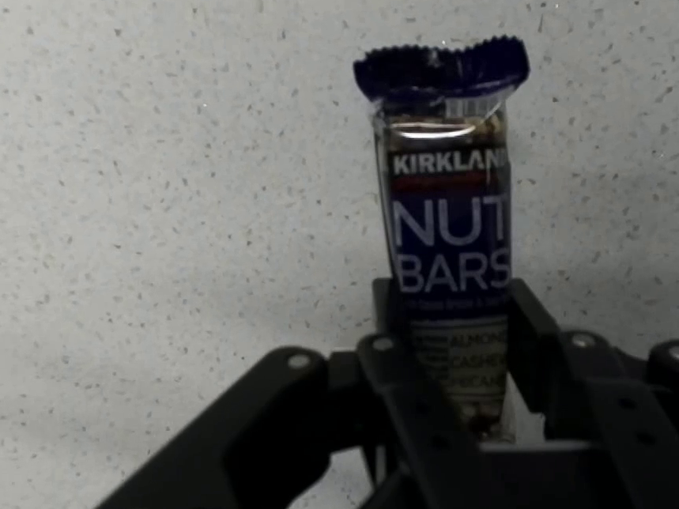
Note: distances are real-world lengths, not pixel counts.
dist pixel (495,397) to pixel (380,297):
4.1cm.
pixel (50,362) z distance from camera:
28.8cm.
distance from camera to pixel (380,297):
15.8cm.
pixel (202,362)–pixel (489,88) distance:
19.6cm.
Euclidean distance pixel (87,378) to pixel (50,362):
2.0cm.
pixel (561,247) camera distance:
23.9cm.
distant one of pixel (489,88), pixel (495,397):
Pixel (495,397).
camera range to pixel (202,362):
27.6cm.
